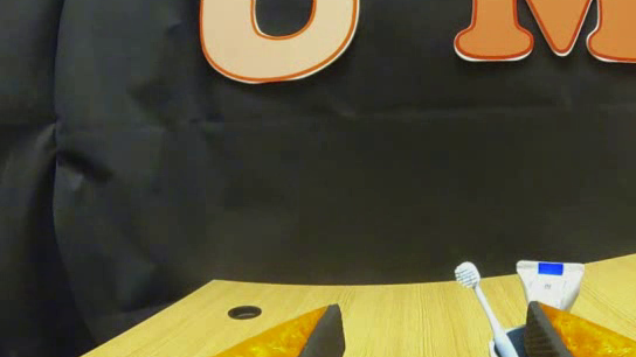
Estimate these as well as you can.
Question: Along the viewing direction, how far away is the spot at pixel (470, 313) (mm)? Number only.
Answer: 478

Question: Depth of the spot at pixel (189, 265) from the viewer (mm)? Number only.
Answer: 720

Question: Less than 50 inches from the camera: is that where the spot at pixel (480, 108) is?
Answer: Yes

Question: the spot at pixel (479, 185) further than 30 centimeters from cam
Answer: Yes

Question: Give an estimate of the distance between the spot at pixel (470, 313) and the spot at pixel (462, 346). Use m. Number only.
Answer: 0.098

